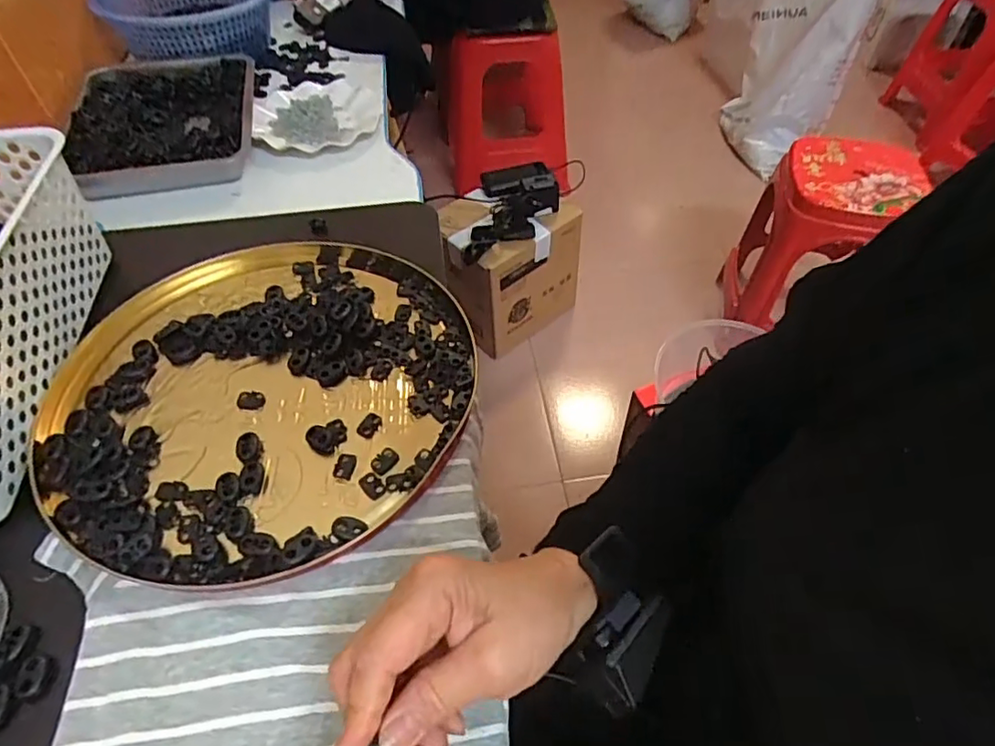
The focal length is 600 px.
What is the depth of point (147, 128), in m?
0.82
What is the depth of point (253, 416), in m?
0.43
